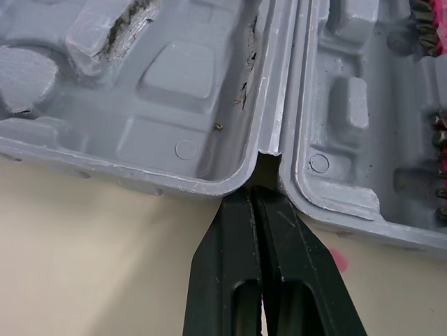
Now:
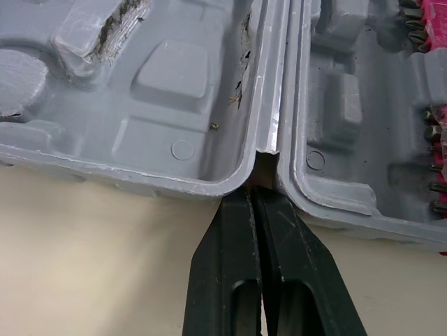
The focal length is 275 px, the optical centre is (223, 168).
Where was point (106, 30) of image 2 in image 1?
moved
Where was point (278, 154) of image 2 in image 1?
moved
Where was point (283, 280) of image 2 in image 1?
on the gripper
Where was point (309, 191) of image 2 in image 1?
moved
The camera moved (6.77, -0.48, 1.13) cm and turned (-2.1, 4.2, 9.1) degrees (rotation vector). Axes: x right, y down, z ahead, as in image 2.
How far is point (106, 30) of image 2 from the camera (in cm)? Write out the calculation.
In image 1: it moved, so can't triangulate
Depth by eye ≈ 10.7 cm
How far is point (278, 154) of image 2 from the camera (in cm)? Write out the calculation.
In image 1: it moved, so can't triangulate
Depth by eye ≈ 8.4 cm
